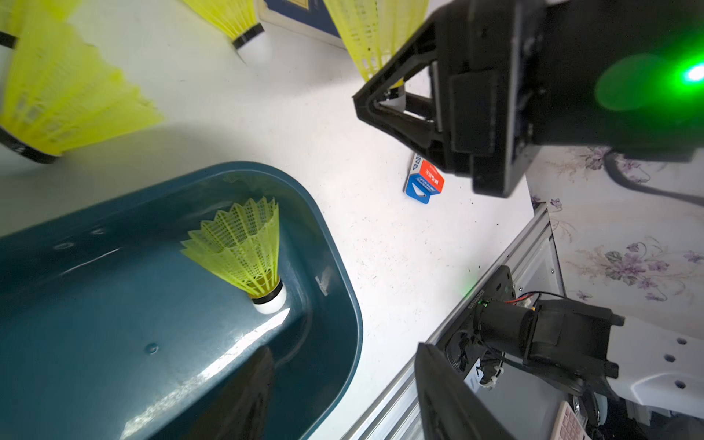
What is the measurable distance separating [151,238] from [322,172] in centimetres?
13.9

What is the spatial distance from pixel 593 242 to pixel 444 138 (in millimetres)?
596

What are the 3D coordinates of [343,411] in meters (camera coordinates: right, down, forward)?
(-0.005, 0.183, 0.247)

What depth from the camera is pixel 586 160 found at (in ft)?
1.497

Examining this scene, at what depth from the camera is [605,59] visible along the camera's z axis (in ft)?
0.265

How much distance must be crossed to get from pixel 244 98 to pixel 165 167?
7.7 cm

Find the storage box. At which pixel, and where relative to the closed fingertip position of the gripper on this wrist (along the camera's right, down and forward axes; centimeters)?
(114, 323), offset (-14.7, 1.3, 5.9)

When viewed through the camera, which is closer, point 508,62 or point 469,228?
point 508,62

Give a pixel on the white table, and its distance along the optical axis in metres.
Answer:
(304,114), 0.227 metres

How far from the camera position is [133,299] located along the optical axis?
6.29 inches

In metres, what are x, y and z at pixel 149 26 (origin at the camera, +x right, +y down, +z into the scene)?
(-0.135, -0.121, 0.167)

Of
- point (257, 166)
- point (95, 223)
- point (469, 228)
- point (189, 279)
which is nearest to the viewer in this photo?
point (95, 223)

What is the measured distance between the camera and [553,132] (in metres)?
0.095

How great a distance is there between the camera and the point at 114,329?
0.155 metres

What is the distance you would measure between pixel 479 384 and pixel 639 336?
0.647ft

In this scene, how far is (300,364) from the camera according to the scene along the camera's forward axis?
0.652 ft

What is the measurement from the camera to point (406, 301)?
29.8cm

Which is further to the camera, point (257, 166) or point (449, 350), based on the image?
point (449, 350)

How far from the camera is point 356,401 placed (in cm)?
25.6
